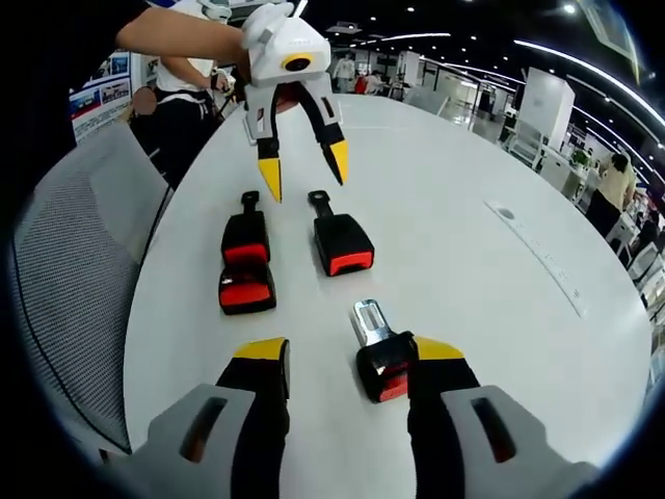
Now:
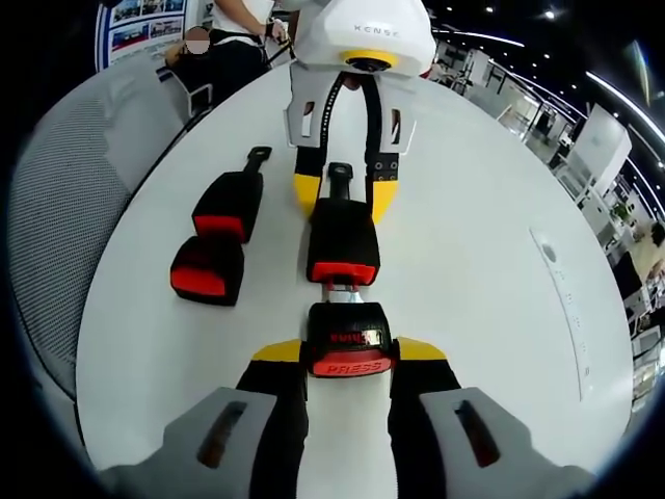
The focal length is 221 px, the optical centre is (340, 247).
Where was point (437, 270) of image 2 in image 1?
[414, 247]
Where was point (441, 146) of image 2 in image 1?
[391, 155]
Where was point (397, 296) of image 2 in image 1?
[390, 271]
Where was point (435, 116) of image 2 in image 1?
[381, 130]
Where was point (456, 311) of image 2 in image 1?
[437, 270]
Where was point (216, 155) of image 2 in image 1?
[212, 204]
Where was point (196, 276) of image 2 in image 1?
[243, 289]
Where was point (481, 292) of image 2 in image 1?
[453, 254]
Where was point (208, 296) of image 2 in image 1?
[256, 303]
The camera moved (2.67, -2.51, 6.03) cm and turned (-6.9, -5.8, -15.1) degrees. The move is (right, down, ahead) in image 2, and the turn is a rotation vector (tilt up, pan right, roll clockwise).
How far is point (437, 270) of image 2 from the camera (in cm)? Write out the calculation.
Match in image 1: (414, 247)
Lens distortion: too large to triangulate
Depth ≈ 19.3 cm
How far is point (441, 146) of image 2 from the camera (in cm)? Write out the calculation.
Match in image 1: (391, 155)
Lens distortion: too large to triangulate
Depth ≈ 36.0 cm
